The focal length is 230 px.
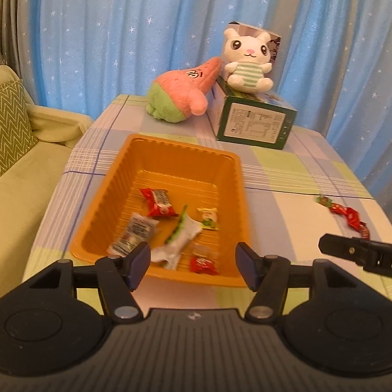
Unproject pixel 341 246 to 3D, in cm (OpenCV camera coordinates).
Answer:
(13.6, 4.8, 18.1)

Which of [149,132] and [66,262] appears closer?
[66,262]

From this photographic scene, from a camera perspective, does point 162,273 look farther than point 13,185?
No

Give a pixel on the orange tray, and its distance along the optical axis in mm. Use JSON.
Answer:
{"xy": [169, 149], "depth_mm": 428}

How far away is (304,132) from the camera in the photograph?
78.7cm

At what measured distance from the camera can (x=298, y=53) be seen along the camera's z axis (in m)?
0.717

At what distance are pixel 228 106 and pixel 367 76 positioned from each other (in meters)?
0.721

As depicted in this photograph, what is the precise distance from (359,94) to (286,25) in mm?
455

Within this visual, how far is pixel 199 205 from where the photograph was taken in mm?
416

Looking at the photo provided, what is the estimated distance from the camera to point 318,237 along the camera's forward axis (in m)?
0.410

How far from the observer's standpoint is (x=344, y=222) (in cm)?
45.5

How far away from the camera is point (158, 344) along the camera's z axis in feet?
0.158

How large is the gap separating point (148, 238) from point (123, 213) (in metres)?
0.074

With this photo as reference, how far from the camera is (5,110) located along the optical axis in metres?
0.721

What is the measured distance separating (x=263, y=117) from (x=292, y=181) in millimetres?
181

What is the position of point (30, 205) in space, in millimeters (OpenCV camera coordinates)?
(-633, 39, 715)

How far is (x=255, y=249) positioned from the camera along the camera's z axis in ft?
1.206
